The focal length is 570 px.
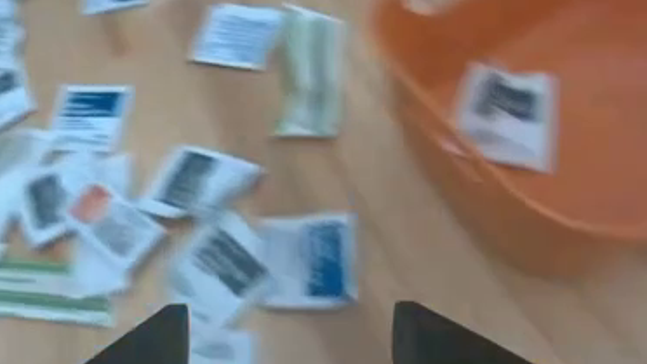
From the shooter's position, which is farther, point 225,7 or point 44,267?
point 225,7

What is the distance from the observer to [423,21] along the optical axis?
276 mm

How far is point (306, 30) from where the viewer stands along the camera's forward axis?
352 millimetres

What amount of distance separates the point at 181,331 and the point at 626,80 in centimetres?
28.3

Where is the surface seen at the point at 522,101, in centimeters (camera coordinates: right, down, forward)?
(9.8, -3.9, 30.2)

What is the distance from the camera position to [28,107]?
0.354m

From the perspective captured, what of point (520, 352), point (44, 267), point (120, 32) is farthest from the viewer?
point (120, 32)

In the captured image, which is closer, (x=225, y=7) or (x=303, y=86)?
(x=303, y=86)

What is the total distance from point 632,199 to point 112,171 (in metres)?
0.263

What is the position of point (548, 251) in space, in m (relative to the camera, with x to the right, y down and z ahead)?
(0.086, 0.028, 0.231)

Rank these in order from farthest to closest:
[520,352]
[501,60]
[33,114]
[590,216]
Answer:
[33,114]
[501,60]
[590,216]
[520,352]

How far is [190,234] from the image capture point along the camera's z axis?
0.958 feet

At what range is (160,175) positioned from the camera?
12.31 inches

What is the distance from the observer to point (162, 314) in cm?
9.2

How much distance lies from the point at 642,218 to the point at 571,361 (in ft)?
0.233

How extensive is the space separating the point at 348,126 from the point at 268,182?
53 mm

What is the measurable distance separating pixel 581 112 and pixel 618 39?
0.049m

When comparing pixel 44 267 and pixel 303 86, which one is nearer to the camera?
pixel 44 267

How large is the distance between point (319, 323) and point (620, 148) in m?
0.162

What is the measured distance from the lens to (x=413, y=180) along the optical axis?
29.2 cm

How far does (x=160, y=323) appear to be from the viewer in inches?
3.49

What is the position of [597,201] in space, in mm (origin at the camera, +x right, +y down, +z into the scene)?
(121, 10, 272)

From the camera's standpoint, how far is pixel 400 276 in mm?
268
